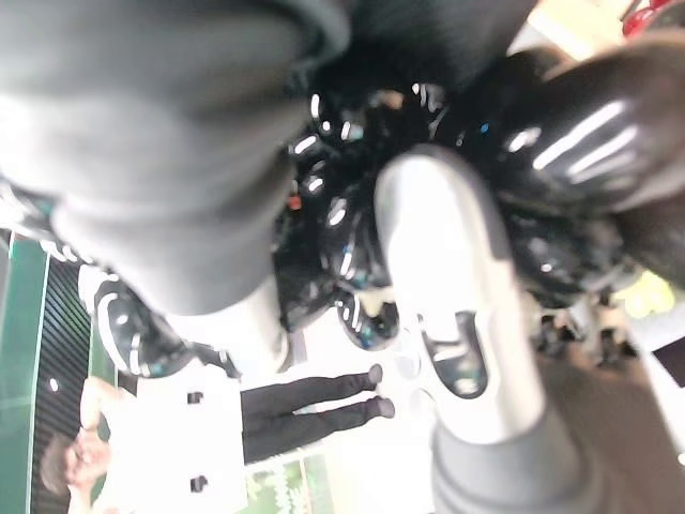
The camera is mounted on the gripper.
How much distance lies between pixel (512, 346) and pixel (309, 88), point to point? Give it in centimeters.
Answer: 6.6
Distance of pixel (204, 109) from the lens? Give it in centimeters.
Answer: 4.3
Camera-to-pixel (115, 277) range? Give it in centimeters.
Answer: 8.5
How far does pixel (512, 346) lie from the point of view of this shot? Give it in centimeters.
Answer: 6.7
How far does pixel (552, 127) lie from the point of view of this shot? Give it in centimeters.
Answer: 6.1
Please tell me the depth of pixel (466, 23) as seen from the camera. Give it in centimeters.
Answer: 6.0
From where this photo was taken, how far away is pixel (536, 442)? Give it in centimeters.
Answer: 7.1
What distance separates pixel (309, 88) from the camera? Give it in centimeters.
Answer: 6.9
